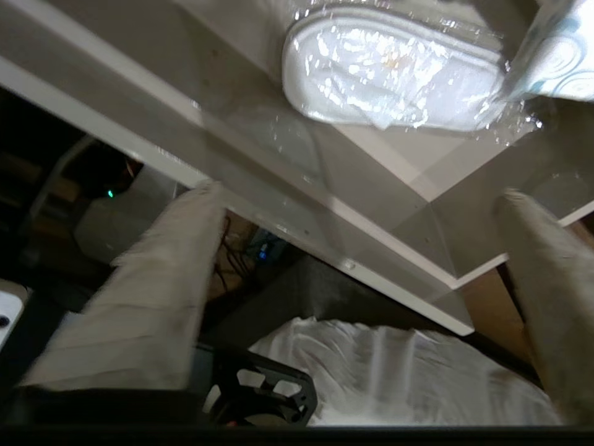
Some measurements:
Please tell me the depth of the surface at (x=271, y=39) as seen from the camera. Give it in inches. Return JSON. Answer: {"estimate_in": 17}
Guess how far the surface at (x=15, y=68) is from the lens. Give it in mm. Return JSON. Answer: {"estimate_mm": 250}
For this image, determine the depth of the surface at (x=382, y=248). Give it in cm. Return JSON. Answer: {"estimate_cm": 45}
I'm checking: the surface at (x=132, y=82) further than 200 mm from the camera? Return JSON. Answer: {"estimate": true}
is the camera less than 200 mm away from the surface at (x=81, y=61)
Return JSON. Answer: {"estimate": false}
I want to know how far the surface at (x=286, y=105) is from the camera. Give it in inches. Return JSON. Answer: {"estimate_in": 18}
